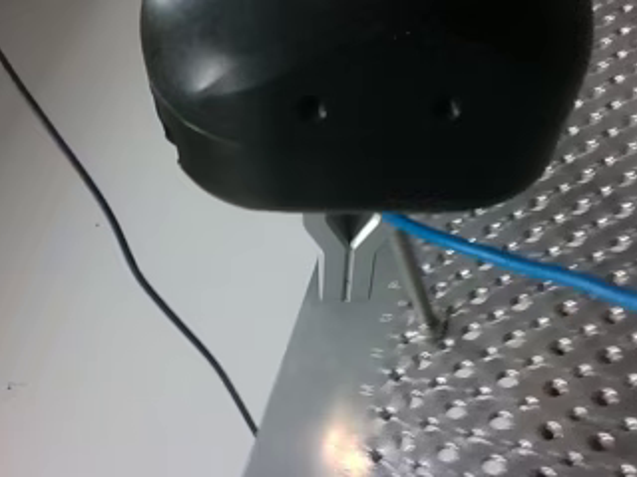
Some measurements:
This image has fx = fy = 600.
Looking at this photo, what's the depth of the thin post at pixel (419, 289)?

About 26.7 centimetres

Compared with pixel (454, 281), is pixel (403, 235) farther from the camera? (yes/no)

No

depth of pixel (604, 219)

About 31.1 centimetres

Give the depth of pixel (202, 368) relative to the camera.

About 105.5 centimetres

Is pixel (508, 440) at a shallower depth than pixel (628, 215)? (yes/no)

Yes

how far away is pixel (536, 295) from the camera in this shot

About 29.9 centimetres

